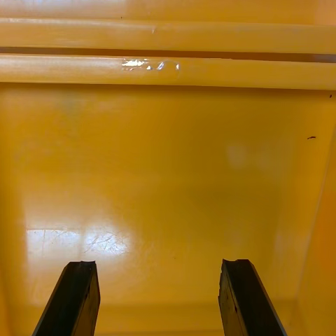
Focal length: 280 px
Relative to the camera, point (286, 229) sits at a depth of 11 inches.
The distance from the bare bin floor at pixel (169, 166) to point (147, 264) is 4 inches.
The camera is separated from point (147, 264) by 11 inches.
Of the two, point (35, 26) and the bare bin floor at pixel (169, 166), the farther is the bare bin floor at pixel (169, 166).
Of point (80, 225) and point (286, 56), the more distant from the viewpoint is point (80, 225).
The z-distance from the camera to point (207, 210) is 10 inches.
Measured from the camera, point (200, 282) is 11 inches away.
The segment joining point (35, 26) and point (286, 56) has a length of 5 inches.
